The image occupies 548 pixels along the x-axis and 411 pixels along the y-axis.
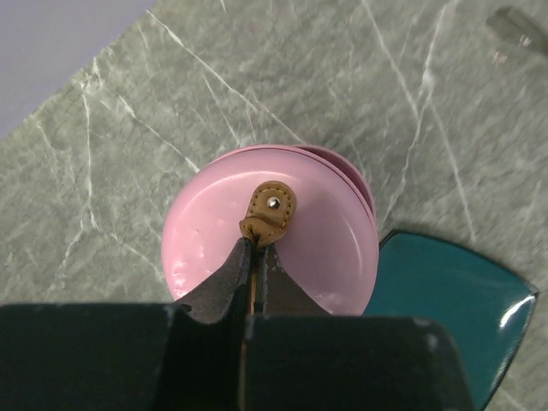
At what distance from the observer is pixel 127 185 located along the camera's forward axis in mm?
405

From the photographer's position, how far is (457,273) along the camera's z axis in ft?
1.191

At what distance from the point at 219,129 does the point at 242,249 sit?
29.1cm

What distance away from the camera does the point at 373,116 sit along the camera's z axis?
380mm

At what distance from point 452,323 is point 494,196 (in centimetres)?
14.9

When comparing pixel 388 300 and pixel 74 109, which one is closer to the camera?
pixel 388 300

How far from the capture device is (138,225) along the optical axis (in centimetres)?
40.6

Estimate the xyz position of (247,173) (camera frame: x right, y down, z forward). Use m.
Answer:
(-0.011, -0.015, 0.149)

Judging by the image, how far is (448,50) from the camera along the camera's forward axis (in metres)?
0.371

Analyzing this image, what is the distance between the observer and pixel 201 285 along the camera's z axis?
0.305ft

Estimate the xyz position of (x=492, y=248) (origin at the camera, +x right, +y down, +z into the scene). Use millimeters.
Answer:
(249, 46, 375)

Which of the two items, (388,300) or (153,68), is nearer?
(388,300)

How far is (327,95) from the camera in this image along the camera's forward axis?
0.382 meters

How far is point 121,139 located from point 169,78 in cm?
9.5

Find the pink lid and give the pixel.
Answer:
(317, 231)

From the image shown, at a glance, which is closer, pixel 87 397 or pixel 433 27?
pixel 87 397

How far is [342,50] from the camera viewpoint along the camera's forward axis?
37.9 cm

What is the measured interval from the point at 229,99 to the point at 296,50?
0.096m
